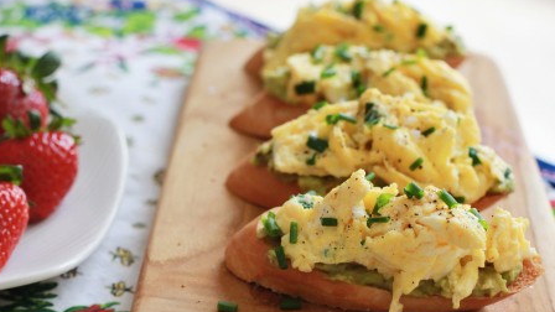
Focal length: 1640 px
the toast slice seen at (341,291) length estimate (cm): 10.8
the toast slice seen at (341,291) depth value (cm): 57.2
